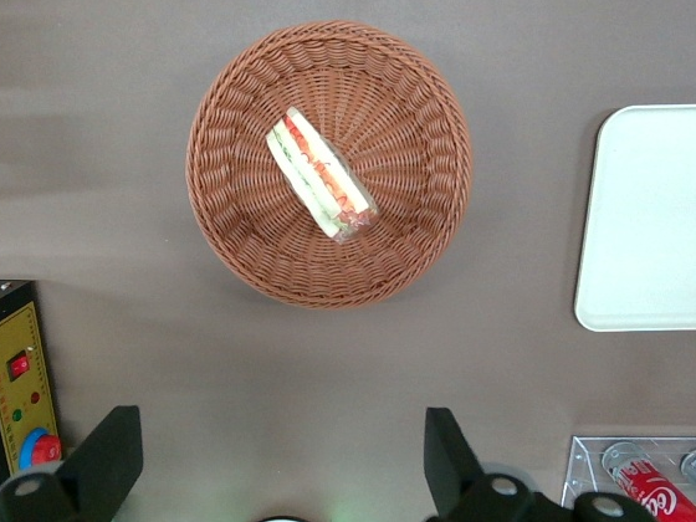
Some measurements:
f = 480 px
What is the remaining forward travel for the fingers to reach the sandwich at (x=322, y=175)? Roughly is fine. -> The fingertips would draw even with the sandwich at (x=322, y=175) after a forward move of 31 cm.
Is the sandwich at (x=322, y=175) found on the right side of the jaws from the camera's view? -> Yes
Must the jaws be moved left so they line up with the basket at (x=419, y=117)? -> No
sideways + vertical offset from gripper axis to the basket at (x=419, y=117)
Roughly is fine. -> The in-plane displacement from the gripper axis to the basket at (x=419, y=117) amounts to 12 cm to the right and 14 cm up.
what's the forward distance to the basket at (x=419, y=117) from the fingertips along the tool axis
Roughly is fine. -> Along the tool axis, the basket at (x=419, y=117) sits beyond the tool tip by 38 cm.
